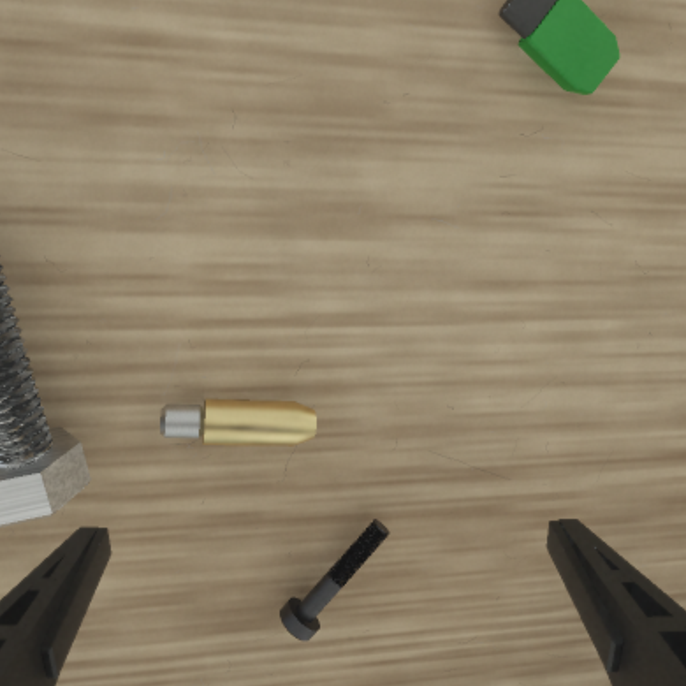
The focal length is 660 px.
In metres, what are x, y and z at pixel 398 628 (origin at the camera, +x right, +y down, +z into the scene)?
(0.022, 0.114, 0.270)

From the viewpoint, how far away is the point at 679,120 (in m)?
0.23

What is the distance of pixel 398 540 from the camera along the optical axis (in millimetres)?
257

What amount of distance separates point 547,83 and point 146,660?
24.9 cm

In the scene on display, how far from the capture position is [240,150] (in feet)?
0.66

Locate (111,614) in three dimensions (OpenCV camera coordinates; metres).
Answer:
(-0.084, 0.098, 0.239)

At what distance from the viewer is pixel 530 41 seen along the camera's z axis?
202mm

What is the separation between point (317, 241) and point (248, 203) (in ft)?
0.08

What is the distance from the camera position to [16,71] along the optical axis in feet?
0.59

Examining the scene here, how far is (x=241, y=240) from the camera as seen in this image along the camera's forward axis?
20.8cm

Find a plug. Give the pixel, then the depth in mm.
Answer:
(240,423), 212 mm

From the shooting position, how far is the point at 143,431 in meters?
0.22

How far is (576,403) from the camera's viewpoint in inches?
10.09
